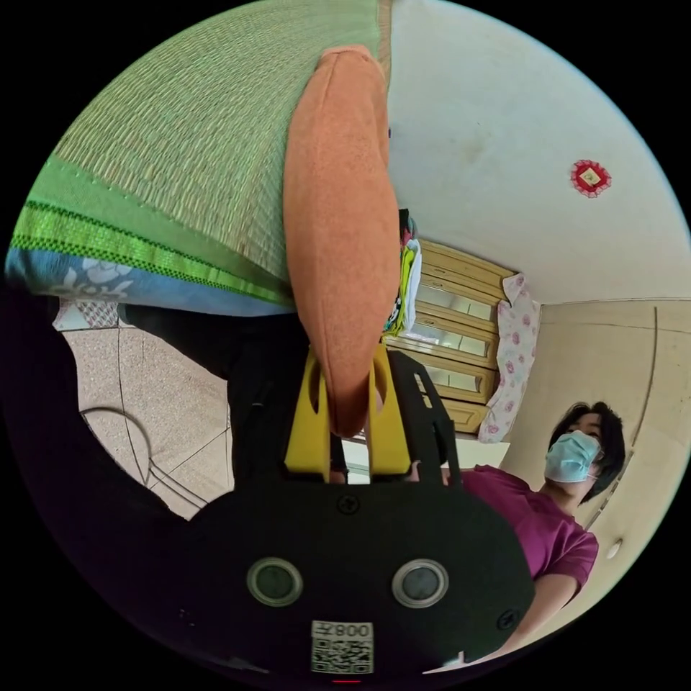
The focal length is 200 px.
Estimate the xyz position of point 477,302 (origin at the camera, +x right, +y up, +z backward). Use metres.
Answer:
(1.865, 0.717, -2.499)

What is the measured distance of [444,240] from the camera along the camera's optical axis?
234.3 centimetres

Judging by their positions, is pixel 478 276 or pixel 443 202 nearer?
pixel 443 202

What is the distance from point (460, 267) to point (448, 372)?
1526 mm

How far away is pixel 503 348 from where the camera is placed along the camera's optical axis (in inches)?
92.06

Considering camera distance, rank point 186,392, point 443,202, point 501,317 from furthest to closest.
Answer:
point 501,317 → point 443,202 → point 186,392

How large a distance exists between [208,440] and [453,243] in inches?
140.52

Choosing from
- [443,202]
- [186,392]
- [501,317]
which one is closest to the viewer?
[186,392]

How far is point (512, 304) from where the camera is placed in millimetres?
2288

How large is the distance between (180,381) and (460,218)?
2974 mm

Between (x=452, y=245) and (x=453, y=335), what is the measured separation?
4.262ft

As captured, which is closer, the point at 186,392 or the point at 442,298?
the point at 186,392

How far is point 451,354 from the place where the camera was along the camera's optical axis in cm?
268.5

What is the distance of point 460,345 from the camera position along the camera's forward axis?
2653 millimetres

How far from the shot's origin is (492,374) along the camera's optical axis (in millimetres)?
2508

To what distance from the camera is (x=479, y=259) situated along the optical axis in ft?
7.769

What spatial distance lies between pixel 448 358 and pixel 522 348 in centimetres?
120.6

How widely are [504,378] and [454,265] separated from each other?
1738mm

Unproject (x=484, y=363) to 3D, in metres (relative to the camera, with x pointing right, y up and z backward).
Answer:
(1.987, -0.151, -2.532)

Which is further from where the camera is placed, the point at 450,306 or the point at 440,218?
the point at 450,306

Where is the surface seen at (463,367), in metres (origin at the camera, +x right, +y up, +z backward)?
(1.672, -0.213, -2.640)

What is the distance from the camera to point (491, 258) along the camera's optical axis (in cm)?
230.4

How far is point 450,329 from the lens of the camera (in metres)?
2.656
